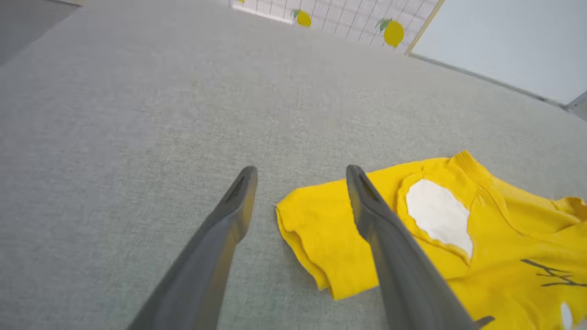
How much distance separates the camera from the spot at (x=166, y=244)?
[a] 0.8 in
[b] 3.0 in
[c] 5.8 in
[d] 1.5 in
c

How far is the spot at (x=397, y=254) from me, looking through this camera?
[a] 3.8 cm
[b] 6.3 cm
b

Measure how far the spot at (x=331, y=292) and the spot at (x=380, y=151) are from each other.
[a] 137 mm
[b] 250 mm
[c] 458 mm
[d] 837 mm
a

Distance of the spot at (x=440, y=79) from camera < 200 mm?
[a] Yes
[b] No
b

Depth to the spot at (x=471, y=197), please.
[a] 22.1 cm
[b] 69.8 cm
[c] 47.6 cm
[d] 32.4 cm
a

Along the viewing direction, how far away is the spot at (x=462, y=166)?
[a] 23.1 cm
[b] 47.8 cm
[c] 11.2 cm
a

